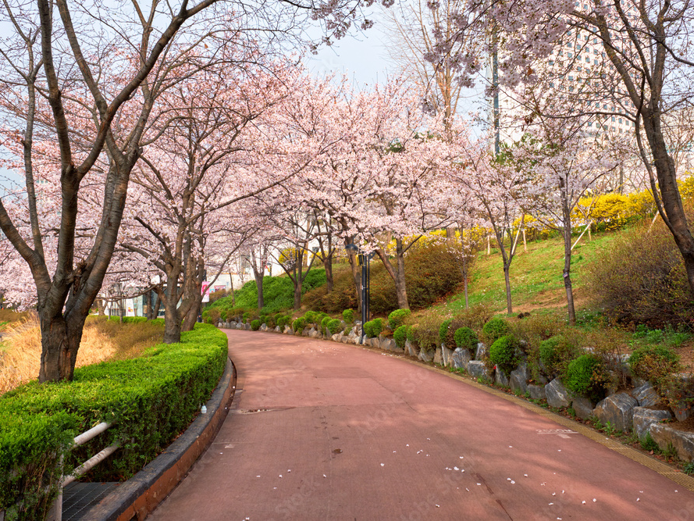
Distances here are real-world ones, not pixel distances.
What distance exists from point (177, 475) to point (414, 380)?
6216 mm

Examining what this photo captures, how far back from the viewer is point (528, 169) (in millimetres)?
13573

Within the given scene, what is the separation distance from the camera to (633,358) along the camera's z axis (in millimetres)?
6038

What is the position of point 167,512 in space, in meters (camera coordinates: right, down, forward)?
(-1.50, 2.11, 4.02)

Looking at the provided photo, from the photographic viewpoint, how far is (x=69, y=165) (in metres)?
5.36

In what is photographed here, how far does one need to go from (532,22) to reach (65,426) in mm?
5880

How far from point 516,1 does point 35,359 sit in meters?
12.3

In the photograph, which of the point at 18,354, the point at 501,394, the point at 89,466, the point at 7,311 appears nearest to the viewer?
the point at 89,466

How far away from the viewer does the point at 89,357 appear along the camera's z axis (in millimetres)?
12287

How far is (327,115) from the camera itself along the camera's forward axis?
1863 centimetres

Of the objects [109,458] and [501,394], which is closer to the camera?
[109,458]

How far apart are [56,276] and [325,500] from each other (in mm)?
3702

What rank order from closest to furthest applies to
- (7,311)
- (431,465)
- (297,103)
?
(431,465) → (297,103) → (7,311)

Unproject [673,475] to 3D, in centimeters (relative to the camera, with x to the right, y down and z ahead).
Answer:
(317, 209, 477)

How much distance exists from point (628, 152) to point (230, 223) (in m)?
12.7

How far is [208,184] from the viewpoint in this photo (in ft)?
51.6

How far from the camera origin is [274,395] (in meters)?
9.02

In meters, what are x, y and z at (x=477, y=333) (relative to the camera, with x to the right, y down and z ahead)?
(2.79, 1.56, 10.44)

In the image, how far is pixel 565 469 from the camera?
196 inches

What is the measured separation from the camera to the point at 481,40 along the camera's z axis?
6.40m

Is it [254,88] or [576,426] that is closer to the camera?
[576,426]

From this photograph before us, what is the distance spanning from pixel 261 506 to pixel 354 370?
24.5 feet

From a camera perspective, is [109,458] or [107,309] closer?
[109,458]
